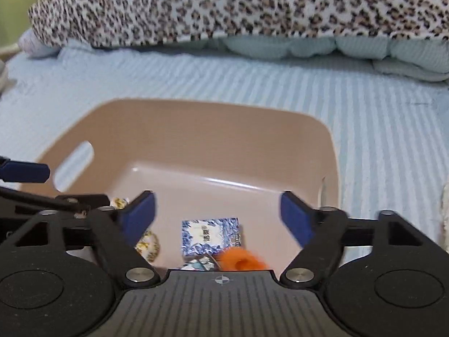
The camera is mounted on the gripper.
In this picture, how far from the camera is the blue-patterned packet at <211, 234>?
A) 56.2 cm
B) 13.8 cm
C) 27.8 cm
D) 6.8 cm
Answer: C) 27.8 cm
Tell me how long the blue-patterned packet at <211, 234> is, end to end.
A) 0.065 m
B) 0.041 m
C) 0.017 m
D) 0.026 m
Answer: A) 0.065 m
